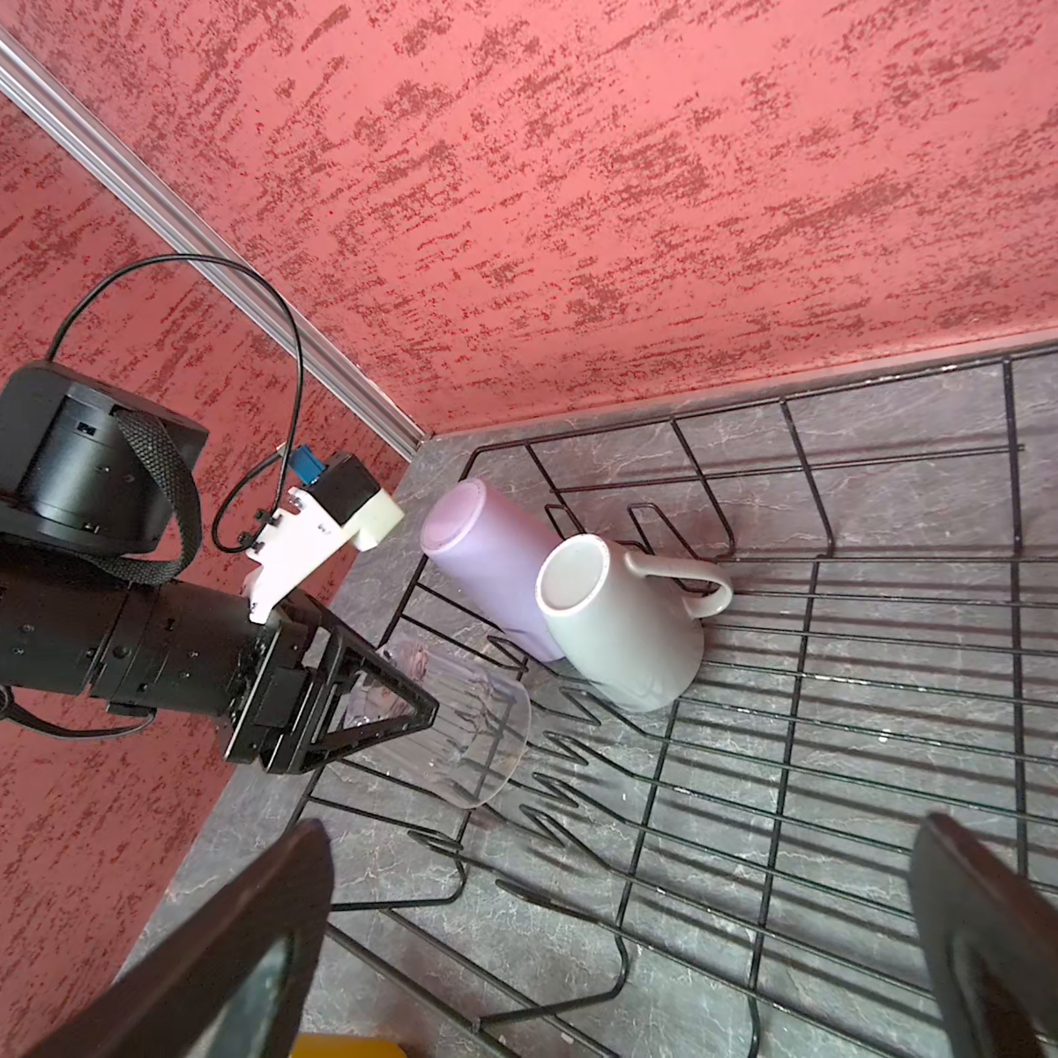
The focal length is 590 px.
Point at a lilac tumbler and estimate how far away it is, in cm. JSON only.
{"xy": [490, 545], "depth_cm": 39.6}
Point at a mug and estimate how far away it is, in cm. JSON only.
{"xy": [619, 614], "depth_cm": 34.0}
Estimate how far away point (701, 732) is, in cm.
39.5
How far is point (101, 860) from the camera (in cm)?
62.1
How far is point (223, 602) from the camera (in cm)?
29.8
